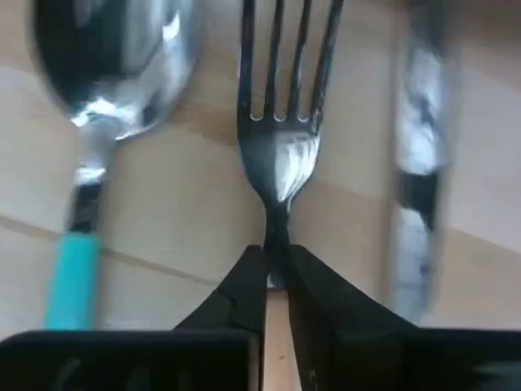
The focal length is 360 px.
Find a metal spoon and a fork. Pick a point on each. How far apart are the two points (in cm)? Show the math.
Metal spoon: at (114, 50), depth ≈ 9.3 cm
Fork: at (278, 140), depth ≈ 10.2 cm
Offset across the image ≈ 5.0 cm
Depth offset = 10.2 - 9.3 = 0.9 cm
Straight-line distance = sqrt(offset across the image^2 + depth offset^2) = sqrt(5.0^2 + 0.9^2) = 5.1 cm
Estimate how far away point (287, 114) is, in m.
0.10
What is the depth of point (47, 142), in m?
0.10
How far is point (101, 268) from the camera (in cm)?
11.6
